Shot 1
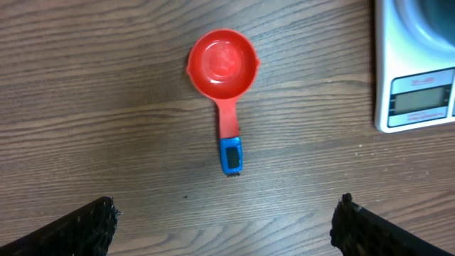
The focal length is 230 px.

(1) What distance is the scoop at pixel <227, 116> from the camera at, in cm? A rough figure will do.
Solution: 23 cm
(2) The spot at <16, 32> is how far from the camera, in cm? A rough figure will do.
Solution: 22 cm
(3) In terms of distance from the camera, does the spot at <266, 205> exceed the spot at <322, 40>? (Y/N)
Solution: Y
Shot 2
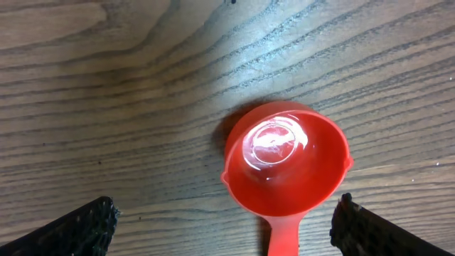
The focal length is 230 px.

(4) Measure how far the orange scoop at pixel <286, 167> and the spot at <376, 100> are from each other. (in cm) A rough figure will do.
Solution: 7 cm
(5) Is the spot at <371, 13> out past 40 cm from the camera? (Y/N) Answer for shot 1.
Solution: N
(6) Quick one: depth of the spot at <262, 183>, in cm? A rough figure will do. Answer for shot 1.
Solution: 28 cm
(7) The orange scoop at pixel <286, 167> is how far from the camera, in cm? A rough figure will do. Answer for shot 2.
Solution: 14 cm
